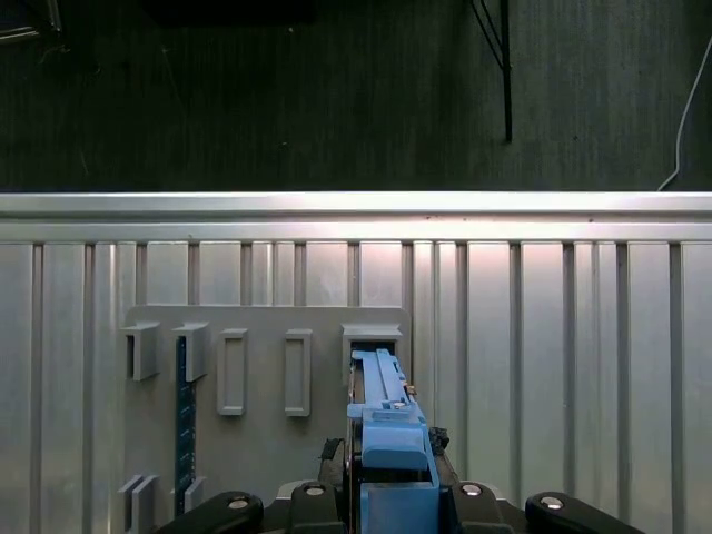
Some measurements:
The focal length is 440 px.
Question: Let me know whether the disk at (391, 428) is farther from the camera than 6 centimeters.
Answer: yes

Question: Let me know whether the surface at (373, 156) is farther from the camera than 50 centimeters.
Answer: yes

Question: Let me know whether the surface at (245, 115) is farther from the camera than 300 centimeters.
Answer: no

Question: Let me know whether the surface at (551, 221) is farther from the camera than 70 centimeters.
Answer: no

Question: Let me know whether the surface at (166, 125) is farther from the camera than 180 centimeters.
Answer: no

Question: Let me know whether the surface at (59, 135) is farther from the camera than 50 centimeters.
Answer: yes

